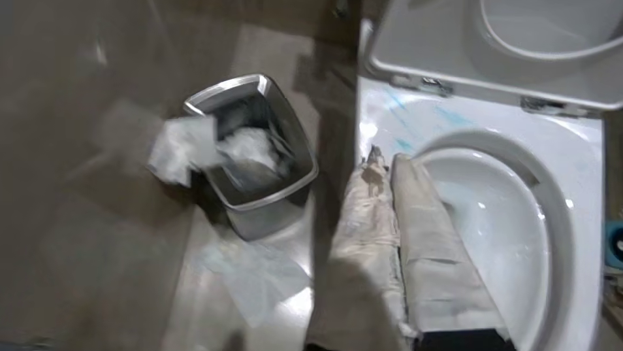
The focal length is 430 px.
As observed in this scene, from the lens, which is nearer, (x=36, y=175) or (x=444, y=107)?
(x=36, y=175)

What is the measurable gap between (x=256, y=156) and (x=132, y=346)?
16.07 inches

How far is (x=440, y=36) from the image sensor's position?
1.821ft

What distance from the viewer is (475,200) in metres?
0.759

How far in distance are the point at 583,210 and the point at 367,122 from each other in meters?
0.354

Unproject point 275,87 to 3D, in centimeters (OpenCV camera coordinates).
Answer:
(-6.5, -15.8, 78.9)

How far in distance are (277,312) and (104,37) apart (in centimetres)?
66.7

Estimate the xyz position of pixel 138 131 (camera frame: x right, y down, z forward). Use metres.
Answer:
(-0.242, -0.061, 0.624)

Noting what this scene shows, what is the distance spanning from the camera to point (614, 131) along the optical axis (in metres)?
1.065

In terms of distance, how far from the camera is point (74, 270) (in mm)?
501

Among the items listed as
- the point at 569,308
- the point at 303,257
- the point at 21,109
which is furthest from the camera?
the point at 303,257

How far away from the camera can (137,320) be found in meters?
0.741

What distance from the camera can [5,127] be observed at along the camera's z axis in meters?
0.352

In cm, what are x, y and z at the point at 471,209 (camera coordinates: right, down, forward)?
(29.7, 6.3, 76.7)

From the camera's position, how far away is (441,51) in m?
0.581

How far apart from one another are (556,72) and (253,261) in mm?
711

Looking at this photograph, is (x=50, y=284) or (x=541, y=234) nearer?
(x=50, y=284)

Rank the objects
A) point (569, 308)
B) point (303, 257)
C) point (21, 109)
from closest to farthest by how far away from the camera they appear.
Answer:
point (21, 109) < point (569, 308) < point (303, 257)

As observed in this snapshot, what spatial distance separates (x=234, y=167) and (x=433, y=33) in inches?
15.96

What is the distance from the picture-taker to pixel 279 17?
1.135 metres

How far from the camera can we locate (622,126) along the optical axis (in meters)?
1.070

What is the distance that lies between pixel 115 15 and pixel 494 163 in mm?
586

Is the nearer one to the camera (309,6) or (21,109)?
(21,109)
